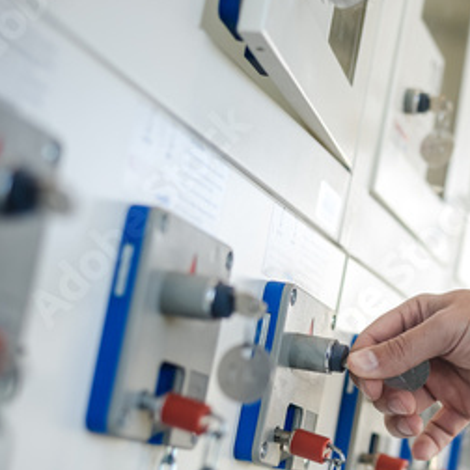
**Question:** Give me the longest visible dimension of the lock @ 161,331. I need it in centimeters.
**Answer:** It's 11.4cm long.

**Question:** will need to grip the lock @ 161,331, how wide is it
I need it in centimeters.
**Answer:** Probably around 7.5cm.

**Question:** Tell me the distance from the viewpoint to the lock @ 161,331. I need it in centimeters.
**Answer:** It's about 70.8cm away.

